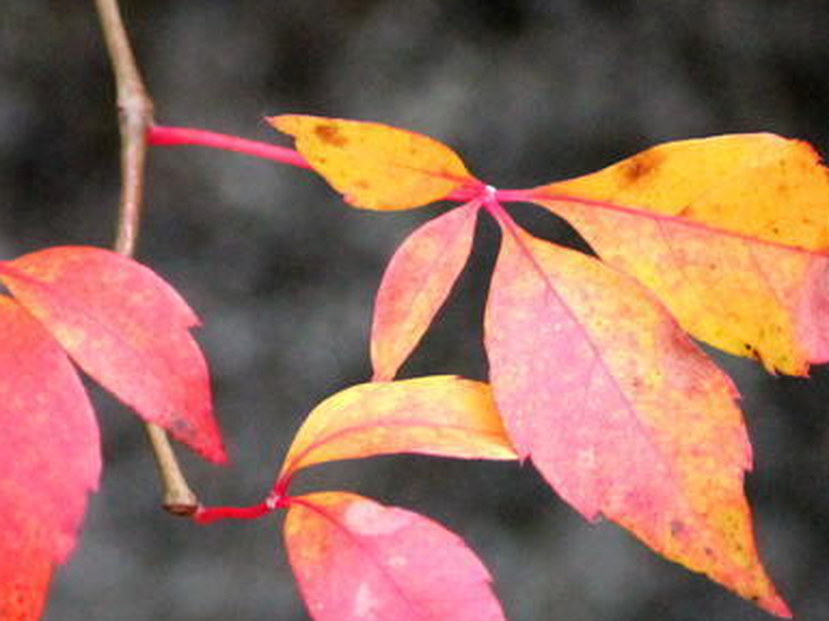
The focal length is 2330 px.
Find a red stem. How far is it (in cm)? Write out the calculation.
Pixel: (225, 143)
Edges: (147, 130), (307, 160)
Apparent size = sqrt((307 - 147)^2 + (160 - 130)^2) = 163 px
Real size ≈ 2.3 cm
Distance = focal length * real size / apparent size = 2330 * 2.3 / 163 = 32.9 cm
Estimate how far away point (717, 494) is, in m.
0.309
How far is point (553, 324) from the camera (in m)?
0.320
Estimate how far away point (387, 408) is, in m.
0.323
